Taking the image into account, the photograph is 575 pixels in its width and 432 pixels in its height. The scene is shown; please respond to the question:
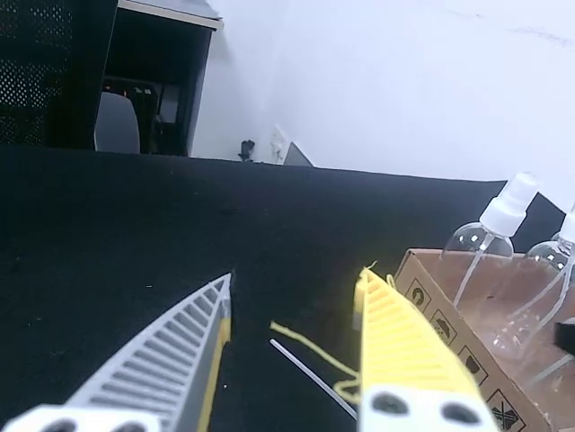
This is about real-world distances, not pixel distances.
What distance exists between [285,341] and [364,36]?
1.19 metres

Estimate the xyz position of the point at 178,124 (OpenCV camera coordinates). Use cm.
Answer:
(-49.7, -44.3, 206.5)

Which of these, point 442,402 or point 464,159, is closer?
point 442,402

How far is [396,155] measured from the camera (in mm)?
1089

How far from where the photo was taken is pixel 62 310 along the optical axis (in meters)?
0.26

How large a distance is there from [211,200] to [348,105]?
100.7cm

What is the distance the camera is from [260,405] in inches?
9.54

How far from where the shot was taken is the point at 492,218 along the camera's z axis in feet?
0.92

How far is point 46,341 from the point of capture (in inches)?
9.50

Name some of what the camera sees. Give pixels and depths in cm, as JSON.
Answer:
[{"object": "dark chair", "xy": [53, 81], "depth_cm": 42.7}]

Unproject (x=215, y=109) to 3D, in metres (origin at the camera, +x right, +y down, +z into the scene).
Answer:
(-0.306, -0.513, 2.034)

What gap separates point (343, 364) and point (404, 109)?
91.7 centimetres

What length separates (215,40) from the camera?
186.0cm

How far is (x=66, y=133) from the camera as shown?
47.7 cm

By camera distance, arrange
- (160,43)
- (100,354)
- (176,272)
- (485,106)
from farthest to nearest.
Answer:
(160,43), (485,106), (176,272), (100,354)

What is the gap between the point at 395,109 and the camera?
1.10 m

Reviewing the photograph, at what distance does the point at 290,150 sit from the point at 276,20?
590mm
